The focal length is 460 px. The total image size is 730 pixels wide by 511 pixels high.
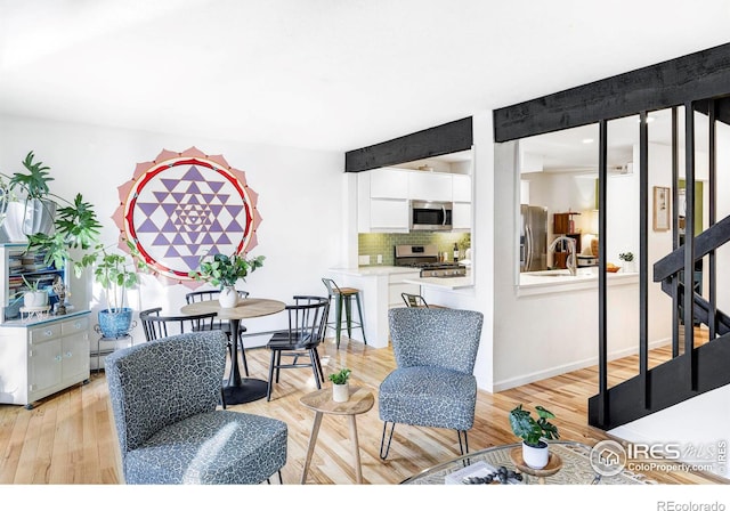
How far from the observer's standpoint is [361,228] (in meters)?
6.06

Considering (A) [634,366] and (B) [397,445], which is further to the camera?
(A) [634,366]

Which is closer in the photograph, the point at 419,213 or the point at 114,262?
the point at 114,262

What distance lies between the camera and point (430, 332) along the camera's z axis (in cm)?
307

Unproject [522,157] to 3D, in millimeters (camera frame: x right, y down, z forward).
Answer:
(2033, -1255, 5949)

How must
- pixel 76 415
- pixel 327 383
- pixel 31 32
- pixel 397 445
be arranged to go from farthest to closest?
pixel 327 383, pixel 76 415, pixel 397 445, pixel 31 32

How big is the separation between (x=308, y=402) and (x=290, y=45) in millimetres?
1933

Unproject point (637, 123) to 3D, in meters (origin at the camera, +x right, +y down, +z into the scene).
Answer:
(2.57, -1.25, 4.37)

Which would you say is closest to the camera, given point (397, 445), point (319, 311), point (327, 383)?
point (397, 445)

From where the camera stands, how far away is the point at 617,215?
227 inches

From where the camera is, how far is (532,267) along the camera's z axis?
269 inches

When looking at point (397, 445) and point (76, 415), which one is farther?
point (76, 415)

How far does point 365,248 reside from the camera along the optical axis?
258 inches

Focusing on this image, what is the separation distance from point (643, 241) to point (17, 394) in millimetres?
4644

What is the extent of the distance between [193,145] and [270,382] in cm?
280

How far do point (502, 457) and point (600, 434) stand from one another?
1543 mm

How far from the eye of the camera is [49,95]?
3.50m

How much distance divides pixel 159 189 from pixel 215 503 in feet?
12.9

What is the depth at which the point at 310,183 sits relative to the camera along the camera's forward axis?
5.84 meters

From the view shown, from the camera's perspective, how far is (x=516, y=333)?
4.02 metres

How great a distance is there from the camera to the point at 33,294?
3754 mm

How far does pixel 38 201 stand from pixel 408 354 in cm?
332

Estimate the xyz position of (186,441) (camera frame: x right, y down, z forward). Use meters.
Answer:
(-0.78, 0.82, 2.03)
